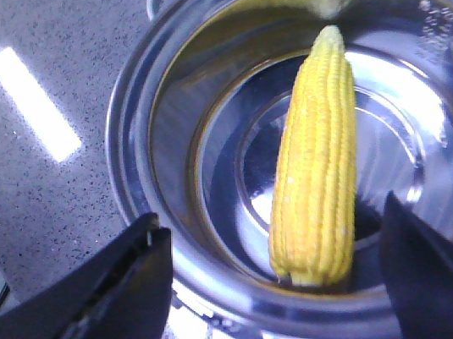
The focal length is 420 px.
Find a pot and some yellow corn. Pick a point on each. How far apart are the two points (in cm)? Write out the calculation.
Pot: at (166, 60), depth ≈ 25.8 cm
Yellow corn: at (319, 162), depth ≈ 23.4 cm
Difference across the image ≈ 11.0 cm
Depth difference = 25.8 - 23.4 = 2.4 cm
Straight-line distance = √(difference across the image² + depth difference²) = √(11.0² + 2.4²) = 11.3 cm
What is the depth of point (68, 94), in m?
0.419
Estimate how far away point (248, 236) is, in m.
0.296
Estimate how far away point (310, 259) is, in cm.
19.7
